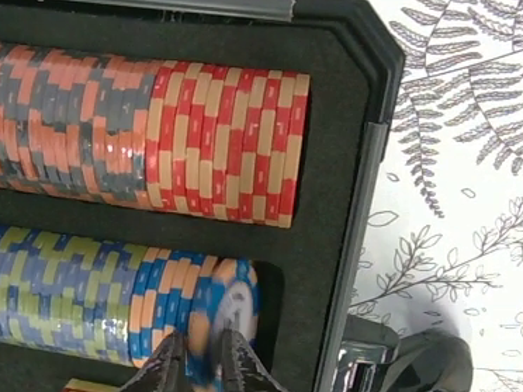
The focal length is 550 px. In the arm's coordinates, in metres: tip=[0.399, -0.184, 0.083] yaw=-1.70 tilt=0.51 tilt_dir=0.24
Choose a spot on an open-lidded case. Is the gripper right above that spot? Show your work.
Open-lidded case: pixel (333, 361)
Where the gripper would land: (201, 345)
Error right in the image ≈ 0.036 m
Error up in the image ≈ -0.012 m
Image right, in the arm's axes = (cos(yaw), sin(yaw)) = (cos(-1.70), sin(-1.70)) = (-0.129, -0.992)
Image up, in the arm's axes = (-sin(yaw), cos(yaw)) = (0.992, -0.129)
Move = error right × image right + error up × image up = 0.036 × (-0.129, -0.992) + (-0.012) × (0.992, -0.129) = (-0.017, -0.034) m
Goal = tip + move = (0.399, -0.184) + (-0.017, -0.034) = (0.382, -0.218) m
Length of the move = √((-0.017)² + (-0.034)²) = 0.038 m
Lined up (within 0.02 m)? 0.038 ≥ 0.02, so no
